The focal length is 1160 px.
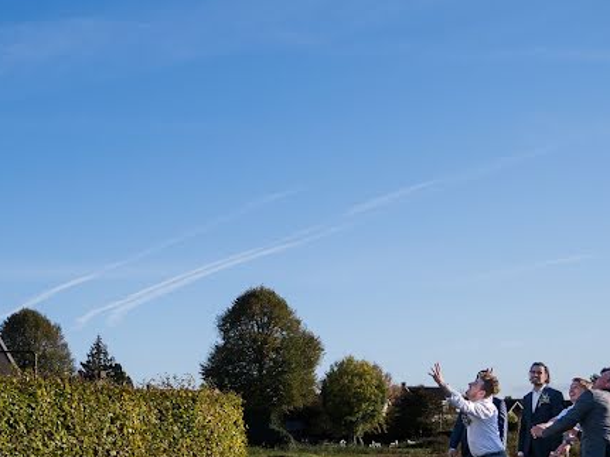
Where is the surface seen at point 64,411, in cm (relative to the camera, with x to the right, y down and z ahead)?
(-408, 309, 1960)

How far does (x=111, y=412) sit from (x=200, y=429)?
377 centimetres

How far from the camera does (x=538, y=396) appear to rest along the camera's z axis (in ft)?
49.6

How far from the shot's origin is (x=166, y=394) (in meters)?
23.5

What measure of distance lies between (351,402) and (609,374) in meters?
64.1

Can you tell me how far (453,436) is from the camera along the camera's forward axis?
15.6m

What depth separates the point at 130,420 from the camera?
850 inches

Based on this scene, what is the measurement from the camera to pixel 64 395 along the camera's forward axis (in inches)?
776

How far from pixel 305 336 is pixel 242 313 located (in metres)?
4.50

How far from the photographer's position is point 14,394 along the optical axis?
18.4 metres

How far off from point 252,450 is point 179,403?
2507 centimetres

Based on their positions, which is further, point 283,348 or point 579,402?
point 283,348

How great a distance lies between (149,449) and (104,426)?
1863 mm

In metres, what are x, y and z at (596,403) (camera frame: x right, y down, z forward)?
(2.74, 1.65, 11.44)

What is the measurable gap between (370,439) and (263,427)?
20443mm

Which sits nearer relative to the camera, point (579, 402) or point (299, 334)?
point (579, 402)

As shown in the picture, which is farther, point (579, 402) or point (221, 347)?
point (221, 347)

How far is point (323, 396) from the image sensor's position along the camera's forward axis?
7848 centimetres

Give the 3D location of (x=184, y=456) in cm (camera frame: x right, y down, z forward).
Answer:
(-245, 460, 2367)

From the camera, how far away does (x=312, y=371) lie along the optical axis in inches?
3157

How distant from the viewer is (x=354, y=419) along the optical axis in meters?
76.3
